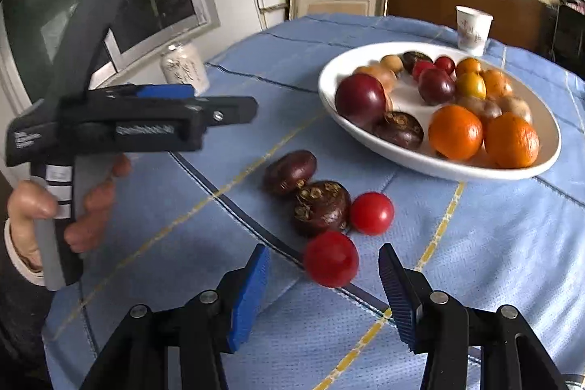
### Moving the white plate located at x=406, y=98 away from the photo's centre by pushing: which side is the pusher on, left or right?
left

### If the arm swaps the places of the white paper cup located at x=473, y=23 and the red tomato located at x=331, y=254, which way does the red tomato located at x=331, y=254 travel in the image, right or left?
right

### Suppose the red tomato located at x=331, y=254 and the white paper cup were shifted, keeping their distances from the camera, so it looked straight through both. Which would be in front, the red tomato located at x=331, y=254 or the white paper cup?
the red tomato

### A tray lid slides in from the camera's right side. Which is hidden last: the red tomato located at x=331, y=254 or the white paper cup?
the red tomato

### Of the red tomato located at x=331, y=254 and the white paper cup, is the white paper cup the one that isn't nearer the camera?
yes

